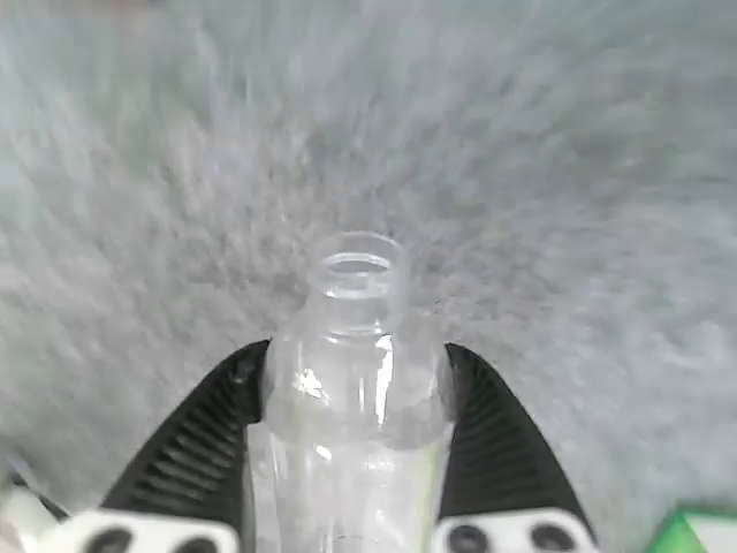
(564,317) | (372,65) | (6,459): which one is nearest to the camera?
(372,65)

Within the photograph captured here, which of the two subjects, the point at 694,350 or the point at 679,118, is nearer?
the point at 679,118

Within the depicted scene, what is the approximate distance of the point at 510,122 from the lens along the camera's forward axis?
0.539 ft

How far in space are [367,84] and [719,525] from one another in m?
0.23

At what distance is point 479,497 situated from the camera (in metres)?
0.09

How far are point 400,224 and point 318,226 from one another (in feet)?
0.09

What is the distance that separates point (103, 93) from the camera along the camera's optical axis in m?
0.17

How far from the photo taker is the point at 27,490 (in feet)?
0.77

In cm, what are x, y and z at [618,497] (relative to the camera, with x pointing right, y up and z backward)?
(10.7, -9.8, -23.3)

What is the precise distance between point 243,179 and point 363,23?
2.45 inches

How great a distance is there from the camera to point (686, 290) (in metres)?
0.19

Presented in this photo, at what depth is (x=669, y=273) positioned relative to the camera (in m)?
0.19

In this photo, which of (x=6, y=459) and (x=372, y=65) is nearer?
(x=372, y=65)

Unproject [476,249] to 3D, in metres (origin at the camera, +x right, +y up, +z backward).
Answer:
(0.035, 0.010, -0.184)

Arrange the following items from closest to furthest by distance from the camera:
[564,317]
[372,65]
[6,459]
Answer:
[372,65], [564,317], [6,459]

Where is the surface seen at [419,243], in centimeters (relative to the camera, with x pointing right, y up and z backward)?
(1.5, 1.2, -18.4)

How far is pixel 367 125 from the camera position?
166 mm

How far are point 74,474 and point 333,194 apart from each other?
6.89 inches

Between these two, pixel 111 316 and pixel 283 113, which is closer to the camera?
pixel 283 113

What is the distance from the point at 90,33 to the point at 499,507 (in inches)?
6.72

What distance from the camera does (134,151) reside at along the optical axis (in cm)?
17.2

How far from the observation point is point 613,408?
21.2cm

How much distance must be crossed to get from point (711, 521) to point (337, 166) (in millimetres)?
221
